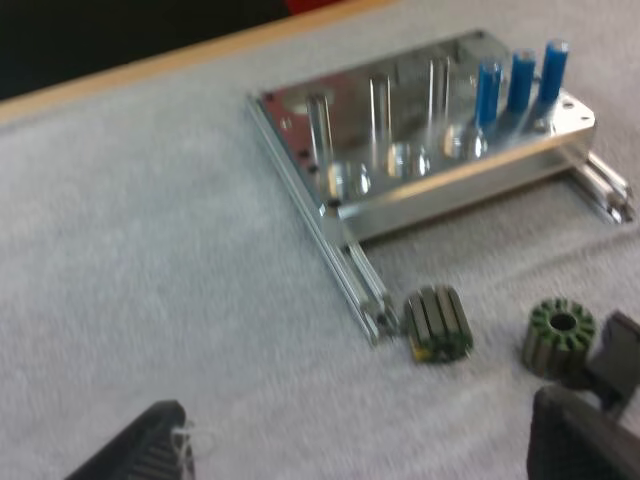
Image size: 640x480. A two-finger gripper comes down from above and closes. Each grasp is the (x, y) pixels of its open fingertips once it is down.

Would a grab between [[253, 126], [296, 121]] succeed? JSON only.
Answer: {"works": false, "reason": "misses"}

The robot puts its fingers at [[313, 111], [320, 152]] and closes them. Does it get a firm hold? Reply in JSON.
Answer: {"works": true}

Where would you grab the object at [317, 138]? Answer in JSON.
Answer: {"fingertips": [[298, 133], [342, 127]]}

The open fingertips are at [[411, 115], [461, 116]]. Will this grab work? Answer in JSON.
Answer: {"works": false, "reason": "misses"}

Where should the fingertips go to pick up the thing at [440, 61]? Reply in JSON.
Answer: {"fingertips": [[416, 97], [460, 88]]}

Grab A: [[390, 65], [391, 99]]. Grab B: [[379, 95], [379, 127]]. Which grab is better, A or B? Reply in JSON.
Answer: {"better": "B", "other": "misses"}

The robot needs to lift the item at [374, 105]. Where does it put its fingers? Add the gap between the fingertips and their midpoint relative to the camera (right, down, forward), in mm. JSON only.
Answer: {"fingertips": [[357, 112], [402, 109]], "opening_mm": 37, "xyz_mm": [39, -118, 513]}

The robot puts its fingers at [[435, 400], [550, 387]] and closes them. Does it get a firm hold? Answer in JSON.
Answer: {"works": false, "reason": "misses"}

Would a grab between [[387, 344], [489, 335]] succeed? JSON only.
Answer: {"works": true}

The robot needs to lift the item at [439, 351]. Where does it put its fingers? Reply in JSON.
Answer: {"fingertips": [[392, 339], [477, 326]]}

